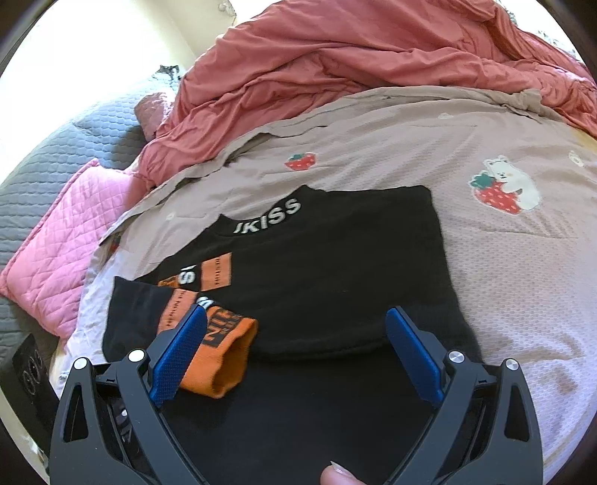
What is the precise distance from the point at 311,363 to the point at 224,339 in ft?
0.24

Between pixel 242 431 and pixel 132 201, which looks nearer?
pixel 242 431

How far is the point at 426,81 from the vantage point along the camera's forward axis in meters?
0.32

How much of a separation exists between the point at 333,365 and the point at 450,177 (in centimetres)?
23.6

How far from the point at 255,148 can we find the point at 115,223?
0.47 metres

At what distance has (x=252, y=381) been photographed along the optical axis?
162mm

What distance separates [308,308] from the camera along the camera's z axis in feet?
0.61

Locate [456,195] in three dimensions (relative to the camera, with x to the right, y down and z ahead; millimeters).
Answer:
(173, -54, 200)

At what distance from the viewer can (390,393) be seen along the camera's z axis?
0.12 metres

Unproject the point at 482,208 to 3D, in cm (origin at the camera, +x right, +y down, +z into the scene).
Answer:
(19.0, -3.8, 17.4)

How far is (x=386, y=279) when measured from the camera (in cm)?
17.4

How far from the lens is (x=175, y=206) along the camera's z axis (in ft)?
1.55

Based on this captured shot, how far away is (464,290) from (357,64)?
47.6cm

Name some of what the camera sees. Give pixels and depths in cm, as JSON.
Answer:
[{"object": "beige strawberry-print sheet", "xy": [373, 149], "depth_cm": 30.2}]

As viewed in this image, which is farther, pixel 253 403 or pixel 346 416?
pixel 253 403

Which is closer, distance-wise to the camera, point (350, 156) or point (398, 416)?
point (398, 416)

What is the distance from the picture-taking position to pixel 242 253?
0.27 metres

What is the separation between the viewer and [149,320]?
9.09 inches
